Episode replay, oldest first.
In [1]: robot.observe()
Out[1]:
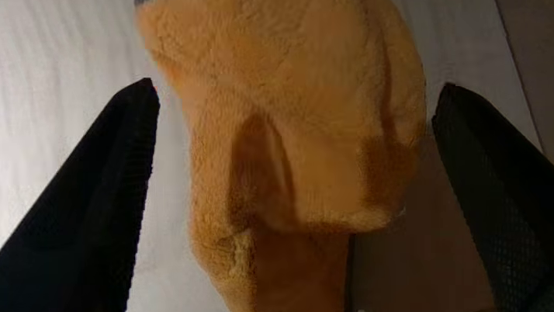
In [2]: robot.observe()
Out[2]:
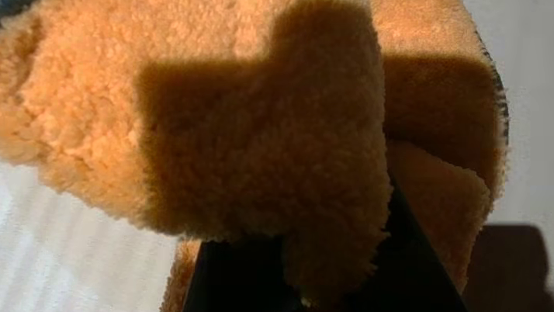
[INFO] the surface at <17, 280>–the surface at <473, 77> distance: 15.8 cm
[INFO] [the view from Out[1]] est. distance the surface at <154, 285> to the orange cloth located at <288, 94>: 15.2 cm
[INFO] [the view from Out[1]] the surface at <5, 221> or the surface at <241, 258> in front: The surface at <241, 258>
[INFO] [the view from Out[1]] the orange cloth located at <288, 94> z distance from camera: 18.5 cm
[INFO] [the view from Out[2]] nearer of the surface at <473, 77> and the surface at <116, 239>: The surface at <473, 77>
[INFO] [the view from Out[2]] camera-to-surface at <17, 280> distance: 17.1 cm
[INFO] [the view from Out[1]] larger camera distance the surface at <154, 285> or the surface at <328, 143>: The surface at <154, 285>
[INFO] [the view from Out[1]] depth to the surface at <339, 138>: 18.9 cm
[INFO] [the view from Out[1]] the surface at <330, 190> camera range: 19.6 cm
